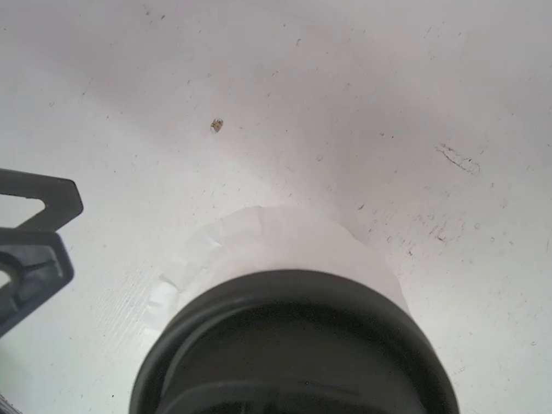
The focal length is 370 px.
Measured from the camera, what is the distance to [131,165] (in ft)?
1.10

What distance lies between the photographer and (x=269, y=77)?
332 millimetres

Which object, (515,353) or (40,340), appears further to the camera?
(40,340)

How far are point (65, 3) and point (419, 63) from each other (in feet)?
1.07

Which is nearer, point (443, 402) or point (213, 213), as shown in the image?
point (443, 402)

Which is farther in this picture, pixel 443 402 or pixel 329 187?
pixel 329 187

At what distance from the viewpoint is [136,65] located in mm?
344

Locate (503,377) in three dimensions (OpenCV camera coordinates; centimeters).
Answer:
(18.3, 13.0, 29.8)

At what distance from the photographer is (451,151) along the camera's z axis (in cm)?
31.4

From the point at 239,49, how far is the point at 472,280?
0.27m

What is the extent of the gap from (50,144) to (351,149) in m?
0.28

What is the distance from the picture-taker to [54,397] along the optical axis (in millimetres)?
329

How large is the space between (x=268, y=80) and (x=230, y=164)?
7.7cm

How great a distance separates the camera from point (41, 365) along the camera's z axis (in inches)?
13.05

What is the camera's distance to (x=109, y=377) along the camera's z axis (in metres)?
0.33

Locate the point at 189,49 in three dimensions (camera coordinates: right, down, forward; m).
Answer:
(-0.079, -0.131, 0.340)

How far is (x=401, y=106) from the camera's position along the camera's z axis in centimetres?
32.0

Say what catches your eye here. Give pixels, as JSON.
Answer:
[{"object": "black round lid", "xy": [294, 335]}]
